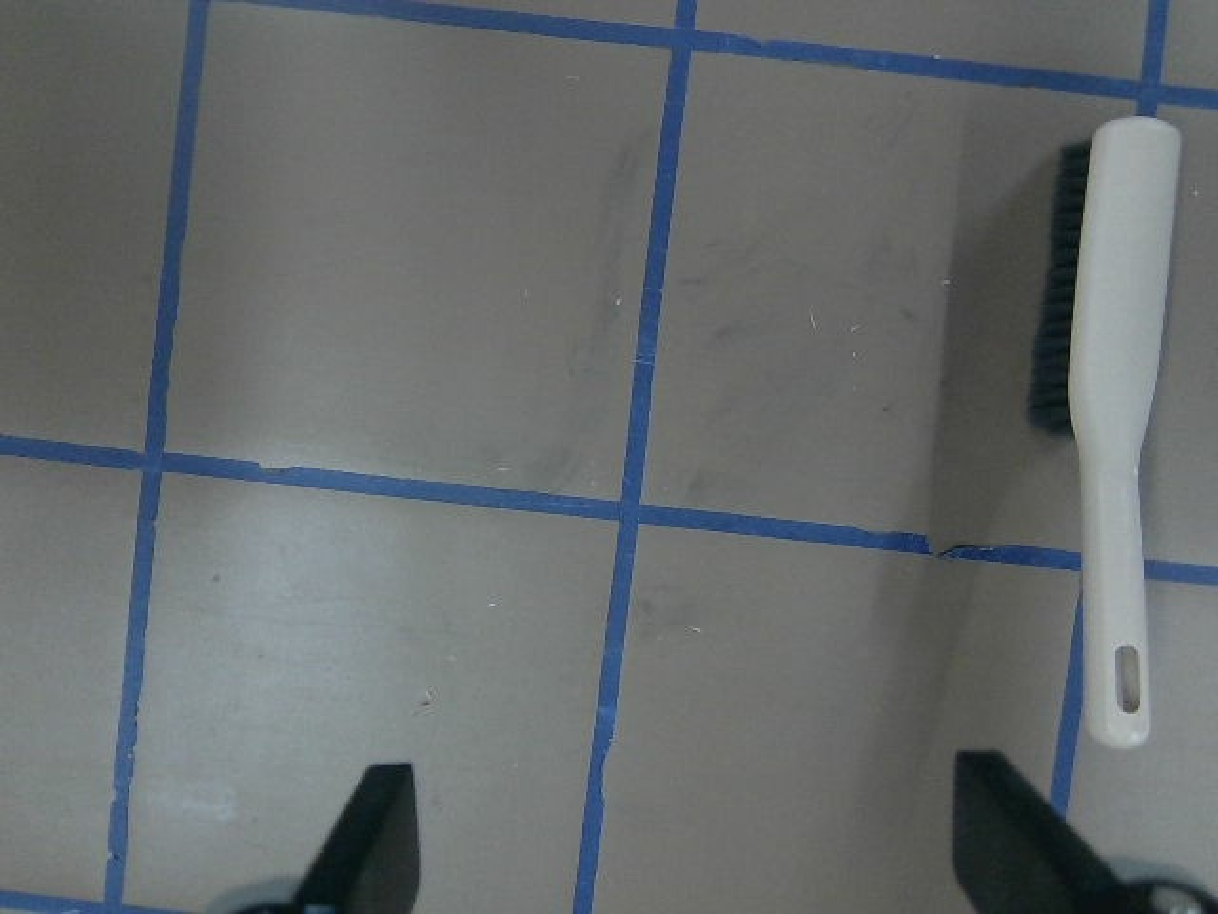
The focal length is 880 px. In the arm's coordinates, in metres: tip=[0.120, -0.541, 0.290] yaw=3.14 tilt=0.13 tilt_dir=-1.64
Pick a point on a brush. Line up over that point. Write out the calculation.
Brush: at (1114, 381)
Going straight down, the gripper lands at: (637, 588)
Gap right in the image: about 0.215 m
Gap up in the image: about 0.094 m
Image right, in the arm's axes = (cos(yaw), sin(yaw)) = (cos(3.14), sin(3.14)) = (-1.000, 0.002)
Image up, in the arm's axes = (-sin(yaw), cos(yaw)) = (-0.002, -1.000)
Move = gap right * image right + gap up * image up = 0.215 * (-1.000, 0.002) + 0.094 * (-0.002, -1.000) = (-0.215, -0.094) m
Goal = tip + move = (0.120, -0.541) + (-0.215, -0.094) = (-0.095, -0.635) m
Distance to move = sqrt((-0.215)^2 + (-0.094)^2) = 0.235 m
Lined up before moving (within 0.02 m)? 0.235 >= 0.02, so no
